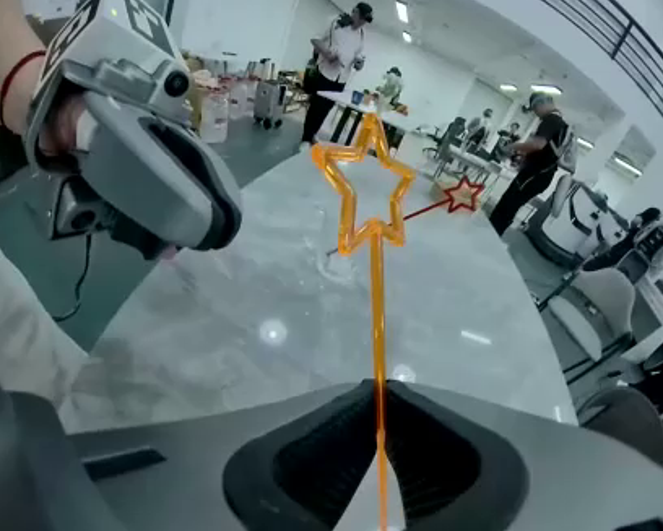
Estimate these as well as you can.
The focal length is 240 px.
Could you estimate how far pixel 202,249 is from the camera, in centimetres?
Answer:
11.1 centimetres or so.
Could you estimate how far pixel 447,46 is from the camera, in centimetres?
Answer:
318.0 centimetres or so.
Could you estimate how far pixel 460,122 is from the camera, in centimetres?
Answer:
376.5 centimetres or so.
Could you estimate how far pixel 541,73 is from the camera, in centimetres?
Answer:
233.1 centimetres or so.
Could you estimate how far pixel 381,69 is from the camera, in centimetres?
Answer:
386.6 centimetres or so.
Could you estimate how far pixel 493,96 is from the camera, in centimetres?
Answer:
340.6 centimetres or so.
